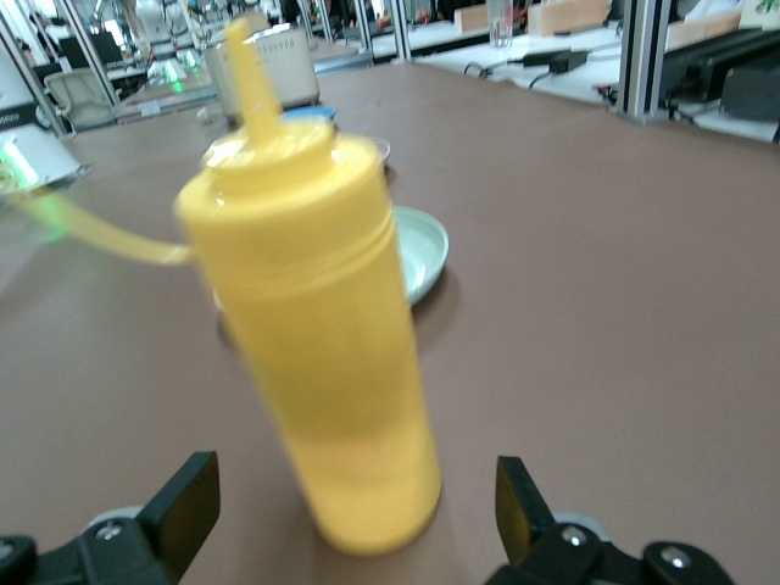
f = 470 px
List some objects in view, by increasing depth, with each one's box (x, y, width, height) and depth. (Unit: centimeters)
1. yellow squeeze bottle: [176, 23, 265, 532]; 12.1 cm
2. light green plate: [394, 206, 54, 99]; 42.2 cm
3. black monitor: [722, 48, 58, 75]; 58.0 cm
4. blue plate: [283, 106, 53, 15]; 99.7 cm
5. cardboard box: [667, 10, 75, 41]; 101.3 cm
6. black power adapter: [550, 50, 39, 24]; 101.8 cm
7. black power adapter: [519, 49, 53, 18]; 109.4 cm

